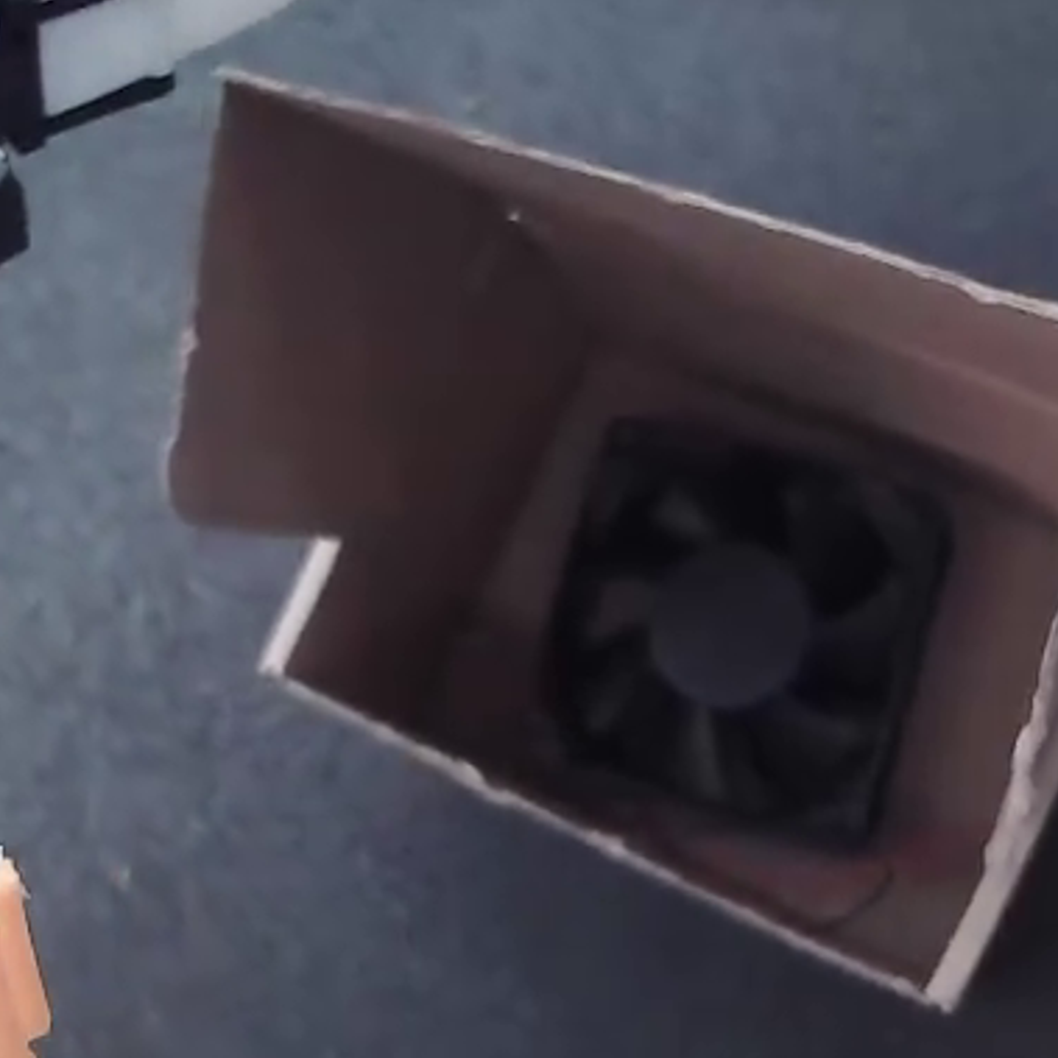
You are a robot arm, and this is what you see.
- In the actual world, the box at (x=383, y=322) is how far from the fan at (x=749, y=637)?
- roughly 122mm
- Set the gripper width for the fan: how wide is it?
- roughly 93mm
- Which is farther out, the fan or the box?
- the fan
